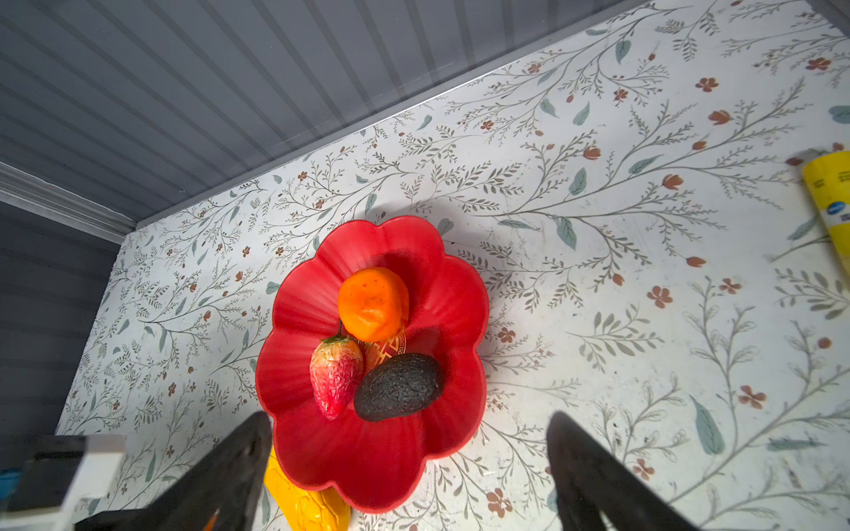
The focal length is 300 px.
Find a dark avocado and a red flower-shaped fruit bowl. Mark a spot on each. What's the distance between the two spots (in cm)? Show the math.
Dark avocado: at (403, 386), depth ≈ 25.6 cm
Red flower-shaped fruit bowl: at (364, 458), depth ≈ 26.8 cm
Gap across the image ≈ 7.4 cm
Depth gap = 26.8 - 25.6 = 1.2 cm
Total distance = √(gap across the image² + depth gap²) = √(7.4² + 1.2²) = 7.5 cm
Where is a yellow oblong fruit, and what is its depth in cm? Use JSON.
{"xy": [314, 511], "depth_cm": 25.5}
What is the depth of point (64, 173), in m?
0.568
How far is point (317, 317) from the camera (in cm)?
35.9
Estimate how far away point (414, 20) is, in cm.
39.2
